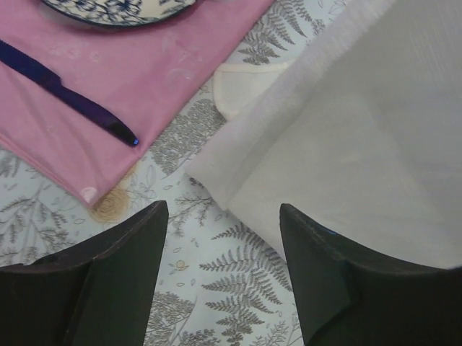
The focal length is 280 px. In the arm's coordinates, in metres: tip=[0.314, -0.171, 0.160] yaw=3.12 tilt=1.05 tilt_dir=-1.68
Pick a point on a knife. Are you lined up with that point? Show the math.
Knife: pixel (13, 58)
Where the gripper would land if lowered vertically: (203, 215)
Error right in the picture ≈ -0.188 m
Error up in the picture ≈ 0.150 m
Picture right, in the arm's axes = (cos(yaw), sin(yaw)) = (cos(3.12), sin(3.12)) = (-1.000, 0.022)
Picture up, in the arm's axes = (-sin(yaw), cos(yaw)) = (-0.022, -1.000)
Move = error right · picture right + error up · picture up = -0.188 · (-1.000, 0.022) + 0.150 · (-0.022, -1.000) = (0.185, -0.154) m
Target = tip + move = (0.314, -0.171) + (0.185, -0.154) = (0.499, -0.325) m
Distance to move = √(0.185² + (-0.154)²) = 0.241 m
Lined up (within 0.02 m)? 0.241 ≥ 0.02, so no
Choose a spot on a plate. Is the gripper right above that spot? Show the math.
Plate: pixel (119, 14)
Where the gripper would land if lowered vertically: (203, 215)
Error right in the picture ≈ -0.090 m
Error up in the picture ≈ 0.202 m
Picture right, in the arm's axes = (cos(yaw), sin(yaw)) = (cos(3.12), sin(3.12)) = (-1.000, 0.022)
Picture up, in the arm's axes = (-sin(yaw), cos(yaw)) = (-0.022, -1.000)
Move = error right · picture right + error up · picture up = -0.090 · (-1.000, 0.022) + 0.202 · (-0.022, -1.000) = (0.086, -0.204) m
Target = tip + move = (0.314, -0.171) + (0.086, -0.204) = (0.400, -0.375) m
Distance to move = √(0.086² + (-0.204)²) = 0.221 m
Lined up (within 0.02 m)? 0.221 ≥ 0.02, so no
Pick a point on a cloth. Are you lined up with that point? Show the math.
Cloth: pixel (351, 140)
Where the gripper would land if lowered vertically: (203, 215)
Error right in the picture ≈ 0.097 m
Error up in the picture ≈ 0.050 m
Picture right, in the arm's axes = (cos(yaw), sin(yaw)) = (cos(3.12), sin(3.12)) = (-1.000, 0.022)
Picture up, in the arm's axes = (-sin(yaw), cos(yaw)) = (-0.022, -1.000)
Move = error right · picture right + error up · picture up = 0.097 · (-1.000, 0.022) + 0.050 · (-0.022, -1.000) = (-0.098, -0.048) m
Target = tip + move = (0.314, -0.171) + (-0.098, -0.048) = (0.216, -0.219) m
Distance to move = √((-0.098)² + (-0.048)²) = 0.109 m
Lined up (within 0.02 m)? 0.109 ≥ 0.02, so no
